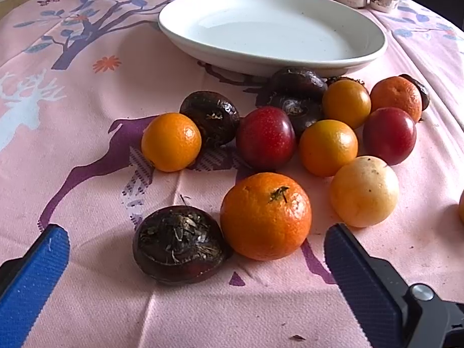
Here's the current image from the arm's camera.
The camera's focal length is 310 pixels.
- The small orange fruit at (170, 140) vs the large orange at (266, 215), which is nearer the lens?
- the large orange
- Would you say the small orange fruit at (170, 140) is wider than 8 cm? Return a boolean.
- false
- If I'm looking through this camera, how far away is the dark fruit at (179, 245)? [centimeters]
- 13.5 cm
